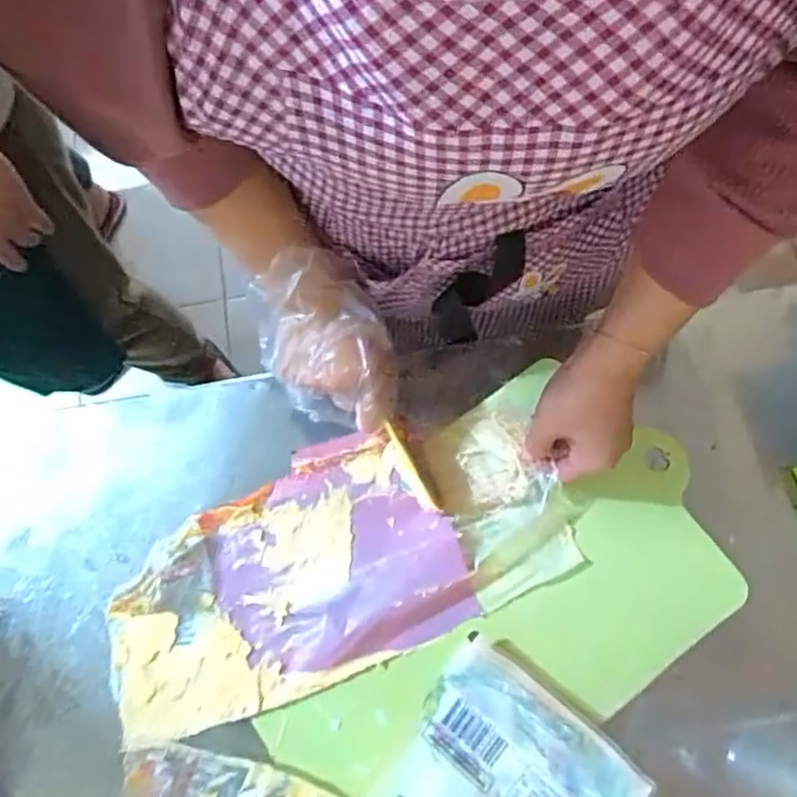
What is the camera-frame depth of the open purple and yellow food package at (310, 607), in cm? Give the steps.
Edge pixels: (111, 674), (452, 519)
True size across the view: about 27.9 cm
Size in the image = sqrt((452 - 111)^2 + (674 - 519)^2) = 375 px
Focal length: about 640 px
Distance from the camera = focal length * true size / size in the image = 640 * 27.9 / 375 = 47.6 cm
